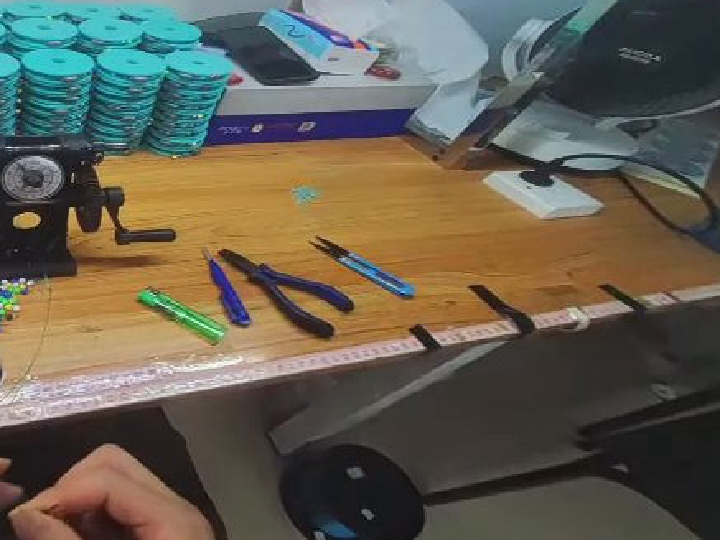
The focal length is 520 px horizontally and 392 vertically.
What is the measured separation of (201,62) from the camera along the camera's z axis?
55.1 cm

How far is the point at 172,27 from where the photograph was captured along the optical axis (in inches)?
22.46

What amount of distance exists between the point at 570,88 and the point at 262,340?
65.1cm

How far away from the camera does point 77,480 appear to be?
0.865ft

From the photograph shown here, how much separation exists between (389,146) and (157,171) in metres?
0.389

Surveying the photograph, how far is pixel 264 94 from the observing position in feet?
2.166

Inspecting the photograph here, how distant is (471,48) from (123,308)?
802 mm

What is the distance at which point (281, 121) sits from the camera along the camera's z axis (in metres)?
0.726

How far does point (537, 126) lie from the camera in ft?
3.143

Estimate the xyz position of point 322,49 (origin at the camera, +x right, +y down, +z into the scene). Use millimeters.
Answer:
(-15, -361, 674)

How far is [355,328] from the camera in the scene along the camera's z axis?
0.558 metres

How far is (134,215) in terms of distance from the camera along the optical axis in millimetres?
544

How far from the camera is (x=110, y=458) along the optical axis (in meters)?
0.290

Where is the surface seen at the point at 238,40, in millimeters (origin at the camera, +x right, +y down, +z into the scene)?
(-192, -647, 1090)

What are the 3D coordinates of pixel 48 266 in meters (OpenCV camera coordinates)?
(-0.250, 0.016, 0.432)

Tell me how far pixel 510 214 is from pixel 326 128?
0.833ft
